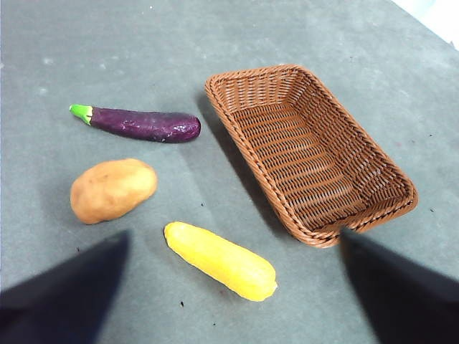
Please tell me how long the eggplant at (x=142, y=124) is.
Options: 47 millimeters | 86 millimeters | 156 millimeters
156 millimeters
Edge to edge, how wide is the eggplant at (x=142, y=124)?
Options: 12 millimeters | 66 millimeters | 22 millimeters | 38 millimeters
38 millimeters
